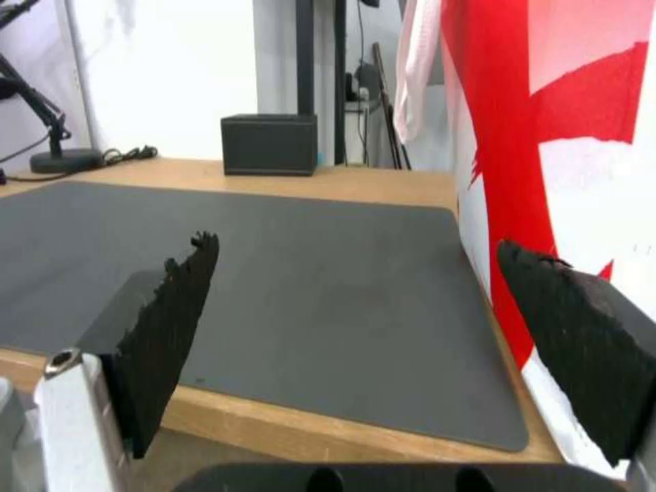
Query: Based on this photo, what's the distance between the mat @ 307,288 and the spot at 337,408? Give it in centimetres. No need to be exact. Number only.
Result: 15
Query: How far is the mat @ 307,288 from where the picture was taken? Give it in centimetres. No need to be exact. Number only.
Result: 37
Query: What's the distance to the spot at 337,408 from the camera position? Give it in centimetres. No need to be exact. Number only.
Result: 24
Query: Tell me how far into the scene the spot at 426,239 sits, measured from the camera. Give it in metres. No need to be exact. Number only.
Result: 0.46
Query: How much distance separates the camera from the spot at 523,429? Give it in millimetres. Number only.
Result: 213
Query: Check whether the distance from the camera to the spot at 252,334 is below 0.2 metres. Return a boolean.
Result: false
